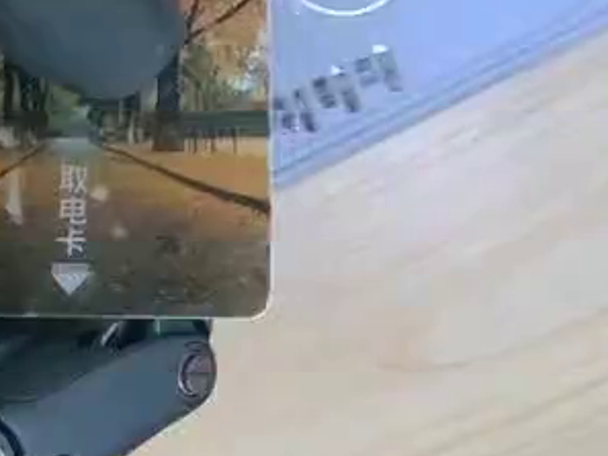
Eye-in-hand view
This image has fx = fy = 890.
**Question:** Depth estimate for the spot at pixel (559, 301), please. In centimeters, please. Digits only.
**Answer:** 22.5

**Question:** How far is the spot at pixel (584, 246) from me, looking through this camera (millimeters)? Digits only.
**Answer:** 218

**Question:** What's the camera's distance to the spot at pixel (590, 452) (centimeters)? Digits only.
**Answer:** 25.7

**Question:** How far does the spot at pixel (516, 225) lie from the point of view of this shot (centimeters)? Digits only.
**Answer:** 21.0

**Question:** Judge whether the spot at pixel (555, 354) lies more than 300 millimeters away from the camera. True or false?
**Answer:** False.

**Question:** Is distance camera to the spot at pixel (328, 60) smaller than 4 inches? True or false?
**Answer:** False.

